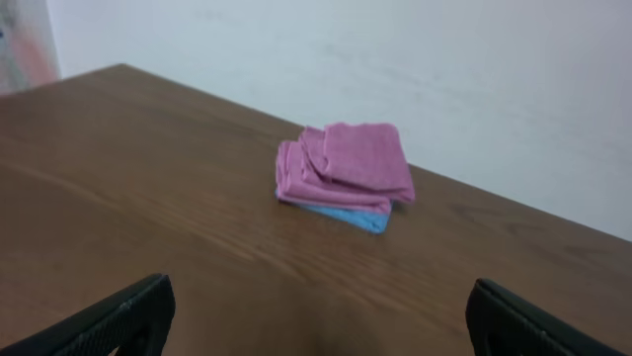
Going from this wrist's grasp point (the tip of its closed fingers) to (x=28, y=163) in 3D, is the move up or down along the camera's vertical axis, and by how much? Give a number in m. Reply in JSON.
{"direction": "up", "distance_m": 0.052}

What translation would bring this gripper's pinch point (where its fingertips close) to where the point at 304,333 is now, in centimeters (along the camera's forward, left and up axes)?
(20.5, 1.2, -11.1)

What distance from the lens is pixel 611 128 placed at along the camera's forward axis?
54.5 cm

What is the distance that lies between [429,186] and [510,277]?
0.199 meters

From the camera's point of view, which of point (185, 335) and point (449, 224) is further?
point (449, 224)

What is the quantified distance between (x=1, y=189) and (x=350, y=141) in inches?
15.97

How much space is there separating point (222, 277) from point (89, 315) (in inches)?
10.83

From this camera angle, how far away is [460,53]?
0.545 meters

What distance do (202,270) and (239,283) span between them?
0.040m

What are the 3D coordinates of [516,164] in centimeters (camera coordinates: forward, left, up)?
(60.9, -37.9, 2.7)

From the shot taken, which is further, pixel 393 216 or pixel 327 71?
pixel 327 71

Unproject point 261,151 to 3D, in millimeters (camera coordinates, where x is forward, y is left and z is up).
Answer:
(538, 96, 45)

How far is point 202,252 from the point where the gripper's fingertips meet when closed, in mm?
283

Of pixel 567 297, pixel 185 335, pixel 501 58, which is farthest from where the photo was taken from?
pixel 501 58

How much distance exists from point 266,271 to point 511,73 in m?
0.512

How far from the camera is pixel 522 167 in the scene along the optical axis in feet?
2.000

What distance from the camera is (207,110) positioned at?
0.612 meters

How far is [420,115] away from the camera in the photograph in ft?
1.995

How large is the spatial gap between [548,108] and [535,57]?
0.092 meters

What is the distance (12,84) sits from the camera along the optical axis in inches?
28.06

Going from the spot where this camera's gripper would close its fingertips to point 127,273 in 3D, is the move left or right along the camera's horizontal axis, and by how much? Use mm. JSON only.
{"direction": "left", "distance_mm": 182}

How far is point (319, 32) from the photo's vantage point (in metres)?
0.581

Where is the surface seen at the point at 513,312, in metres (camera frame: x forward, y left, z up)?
(0.074, -0.045, -0.031)

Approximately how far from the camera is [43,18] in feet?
2.287

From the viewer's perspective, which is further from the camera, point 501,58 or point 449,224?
point 501,58

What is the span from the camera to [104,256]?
0.313 meters

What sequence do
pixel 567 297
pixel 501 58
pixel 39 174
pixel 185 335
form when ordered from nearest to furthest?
1. pixel 185 335
2. pixel 39 174
3. pixel 567 297
4. pixel 501 58
